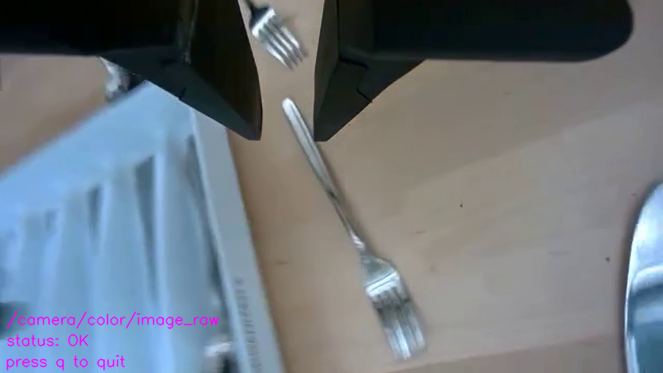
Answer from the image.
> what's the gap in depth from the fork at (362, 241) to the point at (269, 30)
41 mm
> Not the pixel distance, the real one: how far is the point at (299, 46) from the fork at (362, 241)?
139 mm
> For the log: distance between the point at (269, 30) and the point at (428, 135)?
137 mm
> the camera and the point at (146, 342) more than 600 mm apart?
Nope
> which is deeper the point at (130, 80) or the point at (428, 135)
The point at (130, 80)
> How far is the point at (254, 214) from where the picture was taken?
230 mm
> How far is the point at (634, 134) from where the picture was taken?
156 mm
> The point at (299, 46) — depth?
231 mm
